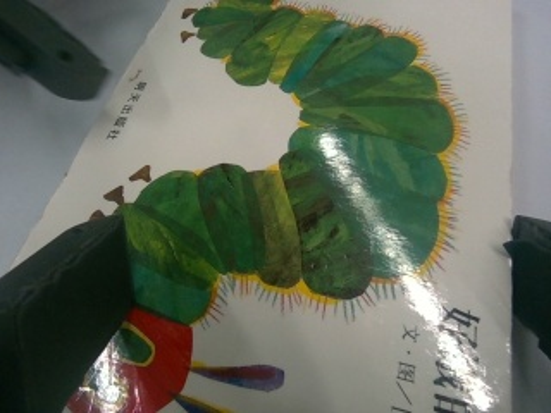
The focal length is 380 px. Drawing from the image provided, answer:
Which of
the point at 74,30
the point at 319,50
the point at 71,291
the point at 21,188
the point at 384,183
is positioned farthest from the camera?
the point at 74,30

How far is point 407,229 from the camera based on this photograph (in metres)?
0.084

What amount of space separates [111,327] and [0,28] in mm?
86

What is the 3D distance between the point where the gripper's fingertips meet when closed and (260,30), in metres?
0.069

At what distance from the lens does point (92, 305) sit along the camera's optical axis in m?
0.071

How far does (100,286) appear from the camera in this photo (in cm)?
7.3

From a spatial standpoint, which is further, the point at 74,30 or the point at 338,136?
the point at 74,30

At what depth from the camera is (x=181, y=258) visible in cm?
8.8

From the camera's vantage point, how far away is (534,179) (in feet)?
0.351

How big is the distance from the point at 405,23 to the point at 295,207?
0.073 meters

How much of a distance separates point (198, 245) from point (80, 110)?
0.098 metres

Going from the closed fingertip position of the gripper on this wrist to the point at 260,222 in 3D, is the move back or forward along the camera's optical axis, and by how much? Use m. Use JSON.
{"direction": "back", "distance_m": 0.023}

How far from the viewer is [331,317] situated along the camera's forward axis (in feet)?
0.257

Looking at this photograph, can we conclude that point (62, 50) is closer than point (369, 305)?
No

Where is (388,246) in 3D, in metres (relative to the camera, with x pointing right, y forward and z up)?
(0.025, 0.083, -0.009)

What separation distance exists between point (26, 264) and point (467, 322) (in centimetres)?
8.4

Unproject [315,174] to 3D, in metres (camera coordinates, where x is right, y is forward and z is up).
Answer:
(0.010, 0.092, 0.008)

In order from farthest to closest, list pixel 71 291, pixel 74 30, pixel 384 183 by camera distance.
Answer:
pixel 74 30
pixel 384 183
pixel 71 291

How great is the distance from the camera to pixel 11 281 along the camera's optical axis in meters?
0.061

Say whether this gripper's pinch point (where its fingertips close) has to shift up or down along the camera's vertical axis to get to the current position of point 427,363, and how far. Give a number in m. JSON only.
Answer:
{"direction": "down", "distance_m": 0.024}

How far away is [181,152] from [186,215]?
2.0 centimetres

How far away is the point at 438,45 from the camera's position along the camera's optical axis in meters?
0.108

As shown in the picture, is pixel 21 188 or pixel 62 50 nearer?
pixel 62 50

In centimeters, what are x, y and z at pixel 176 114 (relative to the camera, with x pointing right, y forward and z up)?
(-2.9, 10.9, 2.7)

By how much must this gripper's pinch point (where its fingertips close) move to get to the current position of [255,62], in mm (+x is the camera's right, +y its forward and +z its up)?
(-17, 4, 51)

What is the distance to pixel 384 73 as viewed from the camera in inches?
4.11

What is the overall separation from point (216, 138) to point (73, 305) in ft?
0.178
